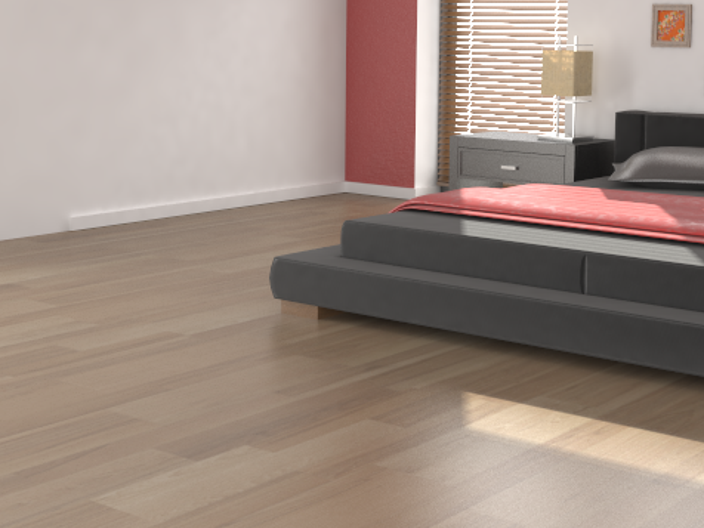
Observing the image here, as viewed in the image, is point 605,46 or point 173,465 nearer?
point 173,465

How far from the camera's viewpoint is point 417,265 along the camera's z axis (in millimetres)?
4151

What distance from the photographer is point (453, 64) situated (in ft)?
23.3

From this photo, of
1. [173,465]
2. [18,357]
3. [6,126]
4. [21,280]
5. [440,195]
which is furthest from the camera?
[6,126]

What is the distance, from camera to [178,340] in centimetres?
401

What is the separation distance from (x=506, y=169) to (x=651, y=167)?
1.03 m

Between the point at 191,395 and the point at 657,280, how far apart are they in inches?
51.0

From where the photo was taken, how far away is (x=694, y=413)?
325 cm

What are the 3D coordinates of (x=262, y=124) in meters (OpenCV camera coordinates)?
(-0.47, -0.73, 6.91)

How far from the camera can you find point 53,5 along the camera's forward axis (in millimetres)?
5818

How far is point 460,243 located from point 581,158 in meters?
2.04

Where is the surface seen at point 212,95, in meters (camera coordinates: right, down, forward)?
(-0.70, -0.85, 6.60)

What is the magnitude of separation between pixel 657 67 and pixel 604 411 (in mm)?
3118

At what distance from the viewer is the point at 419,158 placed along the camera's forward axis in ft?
23.5

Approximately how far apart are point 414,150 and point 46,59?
2129mm

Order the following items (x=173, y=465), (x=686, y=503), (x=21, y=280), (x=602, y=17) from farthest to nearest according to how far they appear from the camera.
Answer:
(x=602, y=17) > (x=21, y=280) > (x=173, y=465) > (x=686, y=503)

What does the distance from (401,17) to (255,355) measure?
11.9 ft

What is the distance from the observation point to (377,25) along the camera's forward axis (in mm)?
7165

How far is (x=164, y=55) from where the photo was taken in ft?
20.8

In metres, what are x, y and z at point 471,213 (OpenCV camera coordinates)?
(0.40, -0.17, 4.35)

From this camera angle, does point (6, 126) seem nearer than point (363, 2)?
Yes

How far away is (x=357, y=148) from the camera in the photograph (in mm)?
7377

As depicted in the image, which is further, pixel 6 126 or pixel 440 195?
pixel 6 126
